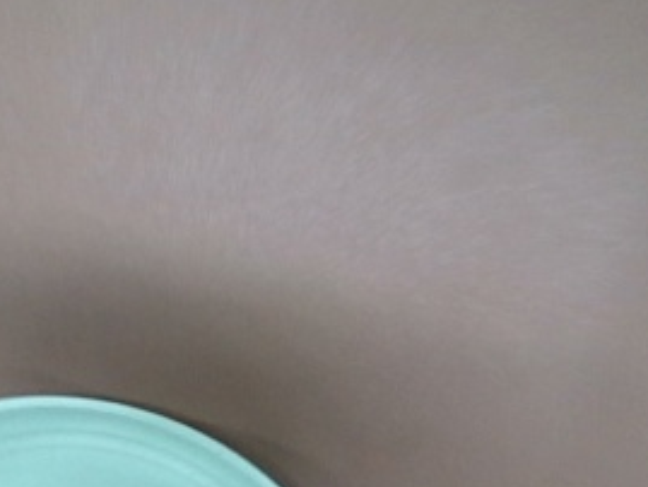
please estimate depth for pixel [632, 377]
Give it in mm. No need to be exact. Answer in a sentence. Pixel [632, 377] lies at roughly 306 mm from the camera.
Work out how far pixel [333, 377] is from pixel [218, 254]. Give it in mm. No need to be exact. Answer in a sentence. Pixel [333, 377] and pixel [218, 254] are 54 mm apart.
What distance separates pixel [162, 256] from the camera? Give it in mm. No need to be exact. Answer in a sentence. Pixel [162, 256] is at a depth of 296 mm.
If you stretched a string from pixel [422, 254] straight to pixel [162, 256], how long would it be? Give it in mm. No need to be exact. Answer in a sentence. A straight line from pixel [422, 254] to pixel [162, 256] would be 82 mm long.
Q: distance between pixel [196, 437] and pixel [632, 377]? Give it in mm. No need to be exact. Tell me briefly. Straight-line distance, pixel [196, 437] to pixel [632, 377]: 141 mm.
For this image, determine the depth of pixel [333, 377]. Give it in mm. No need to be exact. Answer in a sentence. The image puts pixel [333, 377] at a depth of 300 mm.
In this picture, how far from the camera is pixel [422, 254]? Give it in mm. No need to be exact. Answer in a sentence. The estimated depth of pixel [422, 254] from the camera is 301 mm.
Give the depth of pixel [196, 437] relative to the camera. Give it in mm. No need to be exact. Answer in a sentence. The depth of pixel [196, 437] is 275 mm.
